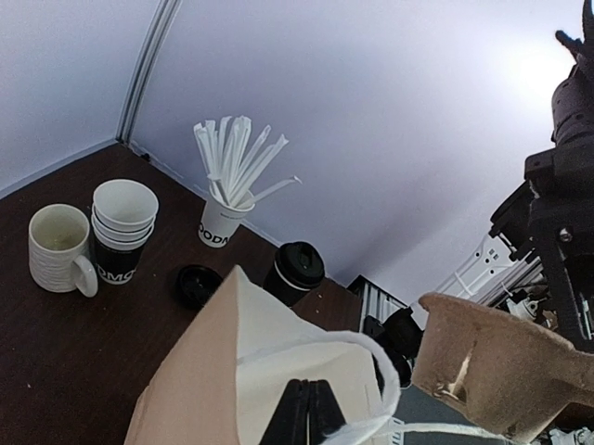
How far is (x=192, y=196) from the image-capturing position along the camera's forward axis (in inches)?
25.87

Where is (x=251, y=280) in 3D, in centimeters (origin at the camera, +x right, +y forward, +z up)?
(-10.0, 57.6, -9.0)

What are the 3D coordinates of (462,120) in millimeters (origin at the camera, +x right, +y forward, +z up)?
(311, 537, 220)

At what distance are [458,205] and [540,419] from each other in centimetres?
58.9

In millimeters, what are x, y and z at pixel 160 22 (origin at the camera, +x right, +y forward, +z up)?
(-318, 527, 459)

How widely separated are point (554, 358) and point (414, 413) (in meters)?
0.53

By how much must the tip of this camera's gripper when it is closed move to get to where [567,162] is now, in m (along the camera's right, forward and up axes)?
(0.123, 0.016, 0.086)

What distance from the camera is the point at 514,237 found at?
1.217ft

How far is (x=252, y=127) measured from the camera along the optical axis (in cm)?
63.4

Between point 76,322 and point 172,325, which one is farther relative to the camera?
point 172,325

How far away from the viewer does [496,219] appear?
0.40m

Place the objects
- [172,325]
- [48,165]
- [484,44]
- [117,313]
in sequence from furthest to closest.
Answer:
[48,165], [484,44], [172,325], [117,313]

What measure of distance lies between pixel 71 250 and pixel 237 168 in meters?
0.31

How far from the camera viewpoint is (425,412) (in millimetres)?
530

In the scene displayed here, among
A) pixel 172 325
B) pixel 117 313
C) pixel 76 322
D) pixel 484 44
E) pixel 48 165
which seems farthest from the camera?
pixel 48 165

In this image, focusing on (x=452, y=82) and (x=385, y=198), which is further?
(x=385, y=198)

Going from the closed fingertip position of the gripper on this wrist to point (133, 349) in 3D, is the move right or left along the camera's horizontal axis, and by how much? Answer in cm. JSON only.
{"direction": "left", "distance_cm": 23.3}

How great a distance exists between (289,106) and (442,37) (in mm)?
334

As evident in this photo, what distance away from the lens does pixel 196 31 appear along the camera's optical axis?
1.794ft

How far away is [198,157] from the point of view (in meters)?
0.70

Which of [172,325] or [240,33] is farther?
[240,33]

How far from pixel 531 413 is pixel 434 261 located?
2.091 feet

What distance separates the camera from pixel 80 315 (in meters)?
0.34

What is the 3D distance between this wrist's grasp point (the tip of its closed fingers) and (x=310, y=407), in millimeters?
16

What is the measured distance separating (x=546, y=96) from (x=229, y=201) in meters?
0.67

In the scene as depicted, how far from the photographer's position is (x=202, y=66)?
0.58 metres

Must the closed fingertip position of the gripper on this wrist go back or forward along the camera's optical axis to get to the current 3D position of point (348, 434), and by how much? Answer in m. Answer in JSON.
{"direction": "back", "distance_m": 0.031}
